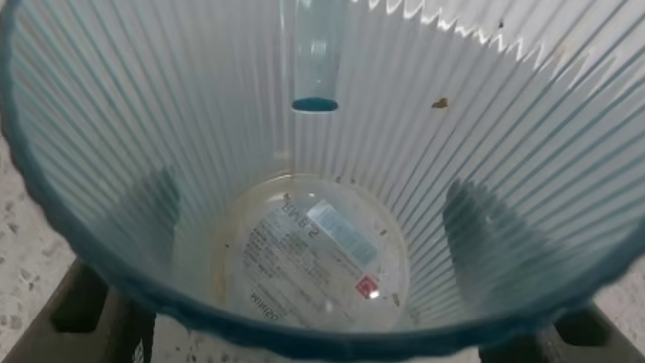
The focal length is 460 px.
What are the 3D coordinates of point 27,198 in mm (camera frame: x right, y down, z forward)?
(-106, 6, 155)

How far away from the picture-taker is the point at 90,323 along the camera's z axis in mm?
76

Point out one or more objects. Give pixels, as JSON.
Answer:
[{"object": "cup", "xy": [345, 124]}]

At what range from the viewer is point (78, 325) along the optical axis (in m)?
0.075

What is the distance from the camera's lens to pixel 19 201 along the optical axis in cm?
15.3

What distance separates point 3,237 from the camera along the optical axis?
0.145m

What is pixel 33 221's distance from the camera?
152mm

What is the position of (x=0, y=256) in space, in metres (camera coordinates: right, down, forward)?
(-0.108, 0.025, 0.142)

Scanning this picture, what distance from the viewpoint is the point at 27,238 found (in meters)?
0.148

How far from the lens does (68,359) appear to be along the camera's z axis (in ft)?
0.219

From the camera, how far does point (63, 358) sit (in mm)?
67
